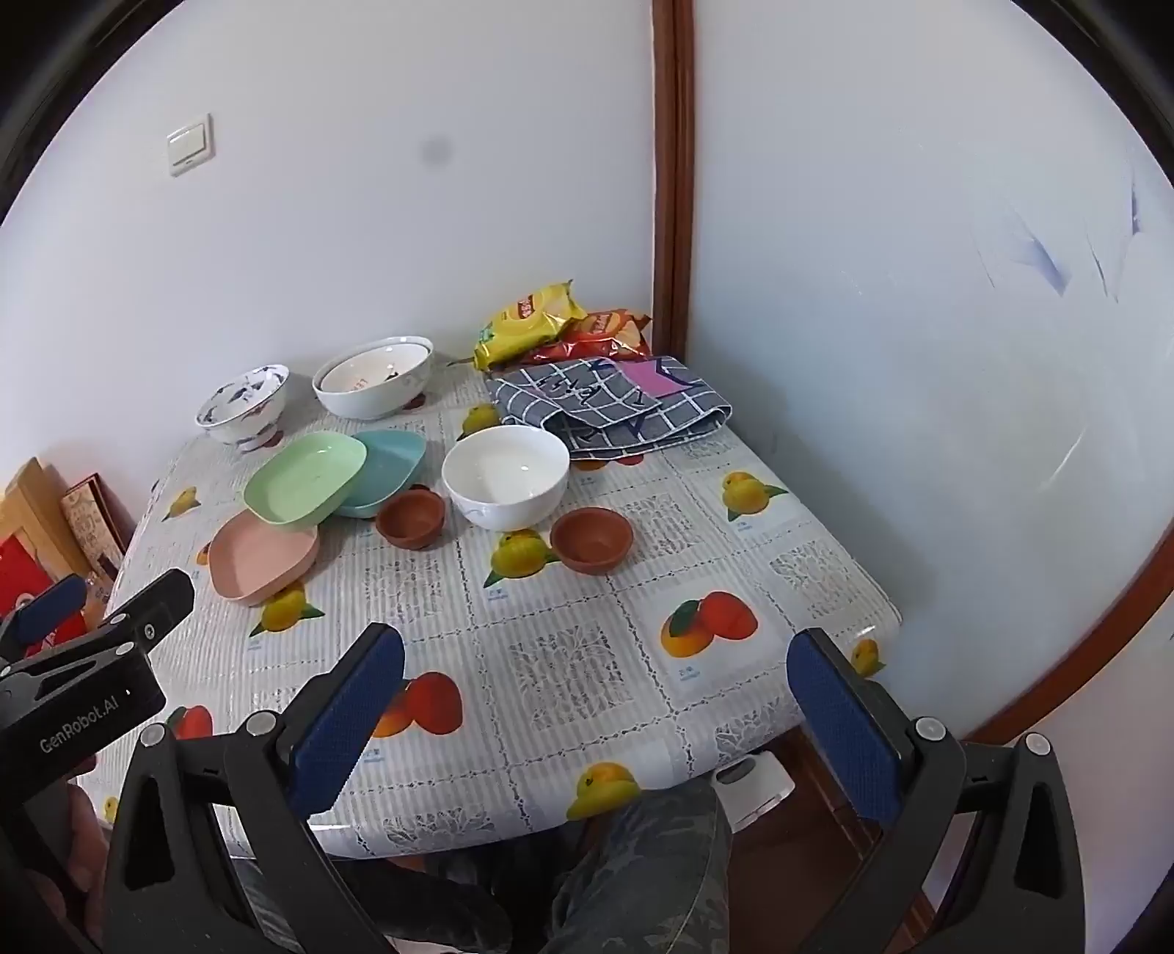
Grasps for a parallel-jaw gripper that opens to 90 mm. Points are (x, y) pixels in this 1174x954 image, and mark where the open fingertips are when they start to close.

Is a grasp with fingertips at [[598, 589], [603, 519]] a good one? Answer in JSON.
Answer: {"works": true}

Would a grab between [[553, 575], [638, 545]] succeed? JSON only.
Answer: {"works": true}

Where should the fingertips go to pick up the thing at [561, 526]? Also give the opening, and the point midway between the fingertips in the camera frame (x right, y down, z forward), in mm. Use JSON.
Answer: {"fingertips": [[550, 572], [635, 544]], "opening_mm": 84, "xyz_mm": [-2, 52, 405]}

